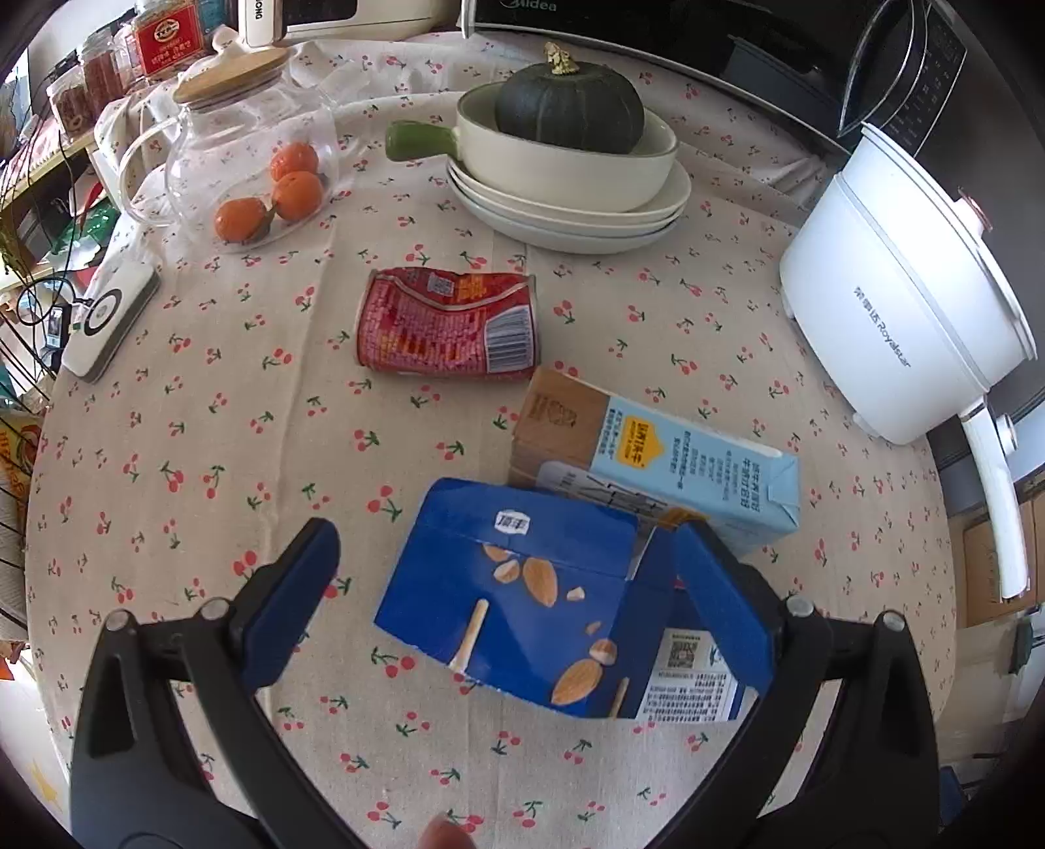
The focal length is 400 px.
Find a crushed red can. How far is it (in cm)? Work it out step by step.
Location: (422, 319)
Endpoints: (356, 315), (537, 329)
Apparent span = sqrt((537 - 356)**2 + (329 - 315)**2) = 182 px
Physical span ~ 7.7 cm
Depth = focal length * physical span / apparent span = 400 * 7.7 / 182 = 16.9 cm
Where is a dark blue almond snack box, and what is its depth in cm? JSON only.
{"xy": [542, 597], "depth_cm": 12.0}
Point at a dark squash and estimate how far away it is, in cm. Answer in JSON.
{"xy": [560, 101], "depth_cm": 18.3}
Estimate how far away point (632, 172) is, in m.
0.191
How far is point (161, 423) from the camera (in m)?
0.162
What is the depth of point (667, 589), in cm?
11.6
